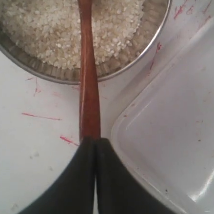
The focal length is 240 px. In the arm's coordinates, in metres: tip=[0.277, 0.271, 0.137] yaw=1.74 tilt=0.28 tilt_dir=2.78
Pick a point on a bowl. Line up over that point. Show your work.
Bowl: at (52, 74)
Where the gripper would land: (74, 119)
Error right in the image ≈ -0.022 m
Error up in the image ≈ 0.045 m
Image right, in the arm's axes = (cos(yaw), sin(yaw)) = (cos(1.74), sin(1.74)) = (-0.168, 0.986)
Image up, in the arm's axes = (-sin(yaw), cos(yaw)) = (-0.986, -0.168)
Move = error right · image right + error up · image up = -0.022 · (-0.168, 0.986) + 0.045 · (-0.986, -0.168) = (-0.041, -0.029) m
Goal = tip + move = (0.277, 0.271) + (-0.041, -0.029) = (0.236, 0.242) m
Length of the move = √((-0.041)² + (-0.029)²) = 0.050 m
Lined up to begin with (within 0.02 m)? 0.050 ≥ 0.02, so no
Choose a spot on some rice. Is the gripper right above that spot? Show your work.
Rice: at (42, 25)
Where the gripper would land: (74, 119)
Error right in the image ≈ -0.029 m
Error up in the image ≈ 0.083 m
Image right, in the arm's axes = (cos(yaw), sin(yaw)) = (cos(1.74), sin(1.74)) = (-0.168, 0.986)
Image up, in the arm's axes = (-sin(yaw), cos(yaw)) = (-0.986, -0.168)
Move = error right · image right + error up · image up = -0.029 · (-0.168, 0.986) + 0.083 · (-0.986, -0.168) = (-0.077, -0.043) m
Goal = tip + move = (0.277, 0.271) + (-0.077, -0.043) = (0.200, 0.228) m
Length of the move = √((-0.077)² + (-0.043)²) = 0.088 m
Lined up (within 0.02 m)? 0.088 ≥ 0.02, so no
